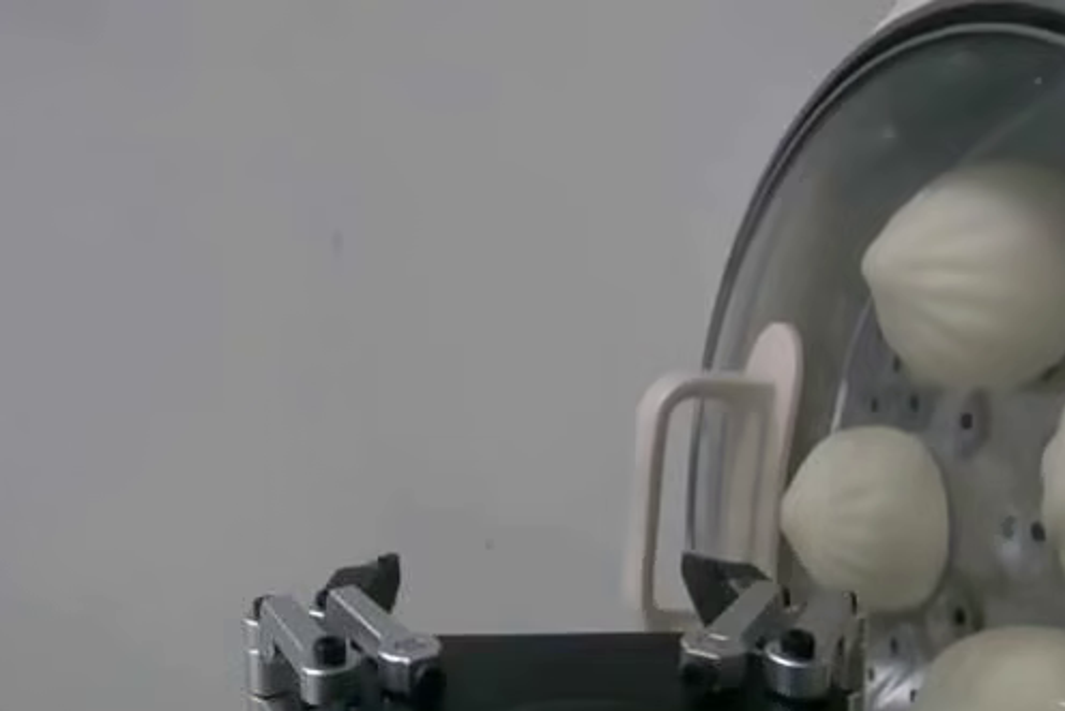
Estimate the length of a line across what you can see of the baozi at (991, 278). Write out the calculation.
Real span ≈ 7.4 cm
Endpoints: (957, 169), (1024, 380)
Span in the image = sqrt((1024 - 957)^2 + (380 - 169)^2) = 221 px
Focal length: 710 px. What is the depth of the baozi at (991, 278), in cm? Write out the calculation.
Depth = focal length * real span / span in the image = 710 * 7.4 / 221 = 23.8 cm
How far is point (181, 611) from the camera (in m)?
0.541
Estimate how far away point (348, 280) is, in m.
0.553
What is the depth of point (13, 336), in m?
0.542
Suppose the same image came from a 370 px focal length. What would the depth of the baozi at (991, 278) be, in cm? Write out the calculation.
Depth = focal length * real span / span in the image = 370 * 7.4 / 221 = 12.4 cm
